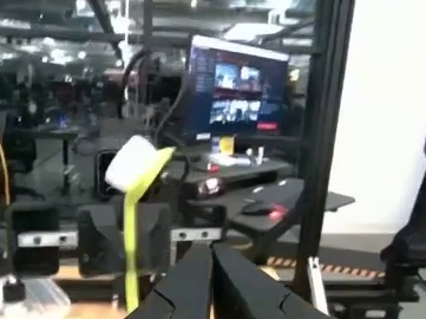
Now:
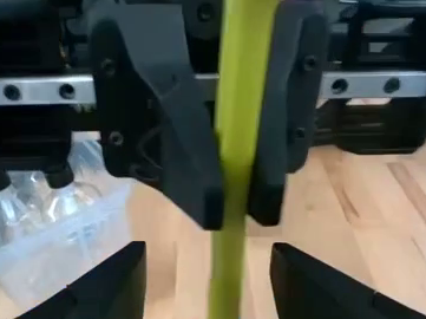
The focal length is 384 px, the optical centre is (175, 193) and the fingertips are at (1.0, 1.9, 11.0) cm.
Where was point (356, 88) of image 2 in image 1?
[190, 235]
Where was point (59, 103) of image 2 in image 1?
[57, 245]
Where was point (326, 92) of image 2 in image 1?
[176, 237]
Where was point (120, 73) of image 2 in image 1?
[91, 230]
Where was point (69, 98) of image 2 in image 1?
[62, 243]
